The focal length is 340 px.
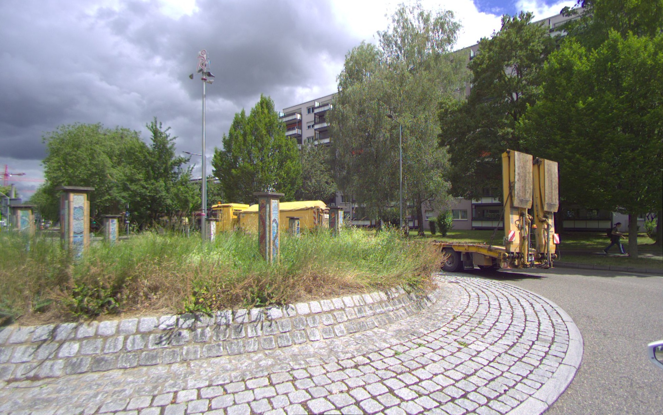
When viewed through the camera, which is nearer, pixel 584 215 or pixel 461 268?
pixel 461 268

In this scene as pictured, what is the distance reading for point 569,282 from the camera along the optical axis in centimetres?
894

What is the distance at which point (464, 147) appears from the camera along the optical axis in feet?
65.1

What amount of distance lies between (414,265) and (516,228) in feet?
15.2

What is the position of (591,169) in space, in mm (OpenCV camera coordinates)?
(10028, -1505, 13236)

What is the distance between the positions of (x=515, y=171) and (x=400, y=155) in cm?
1530

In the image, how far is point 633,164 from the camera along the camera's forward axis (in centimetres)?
1294

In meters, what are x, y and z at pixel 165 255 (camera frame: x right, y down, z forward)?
(-1.96, 0.51, 3.94)

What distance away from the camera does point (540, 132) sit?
15193mm

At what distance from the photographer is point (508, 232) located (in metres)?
9.39

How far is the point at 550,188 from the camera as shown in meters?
10.0

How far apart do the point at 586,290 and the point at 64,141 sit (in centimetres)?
8005

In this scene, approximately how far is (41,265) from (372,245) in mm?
5109

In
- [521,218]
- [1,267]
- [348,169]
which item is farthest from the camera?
[348,169]

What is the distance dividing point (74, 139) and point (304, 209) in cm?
6187

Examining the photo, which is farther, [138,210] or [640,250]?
[138,210]

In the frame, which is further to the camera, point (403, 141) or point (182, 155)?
point (182, 155)

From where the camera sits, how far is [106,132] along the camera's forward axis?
6434 cm

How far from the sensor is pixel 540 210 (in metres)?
10.1

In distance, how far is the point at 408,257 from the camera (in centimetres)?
595

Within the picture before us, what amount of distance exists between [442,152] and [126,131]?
64278mm

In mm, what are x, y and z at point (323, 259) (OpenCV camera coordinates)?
(-145, 659, 4670)

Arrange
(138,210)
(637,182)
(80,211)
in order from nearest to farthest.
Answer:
(80,211), (637,182), (138,210)
